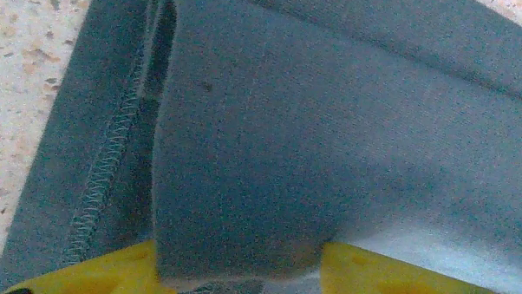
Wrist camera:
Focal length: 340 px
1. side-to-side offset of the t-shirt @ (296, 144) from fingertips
Probably 1.1 cm to the right.
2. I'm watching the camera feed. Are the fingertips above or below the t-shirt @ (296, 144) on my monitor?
In the camera image, the fingertips are below the t-shirt @ (296, 144).
